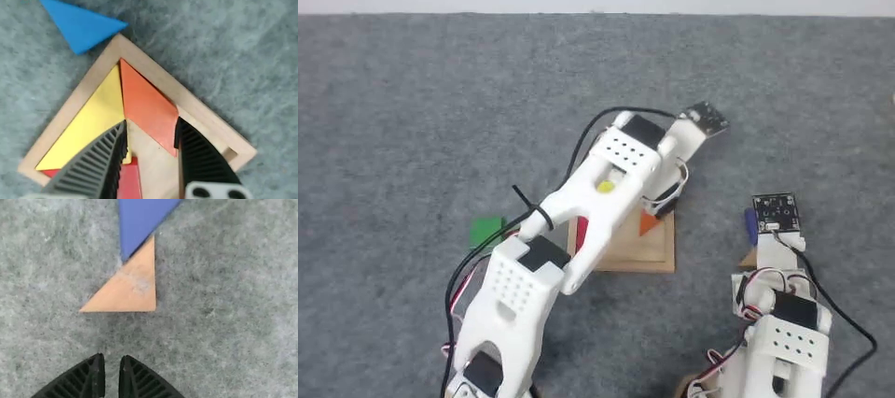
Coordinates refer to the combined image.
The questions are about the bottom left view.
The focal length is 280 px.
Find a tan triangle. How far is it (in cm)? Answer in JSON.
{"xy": [131, 287], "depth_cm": 12.8}
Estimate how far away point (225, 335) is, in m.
0.144
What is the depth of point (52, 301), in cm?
13.3
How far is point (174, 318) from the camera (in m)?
0.140
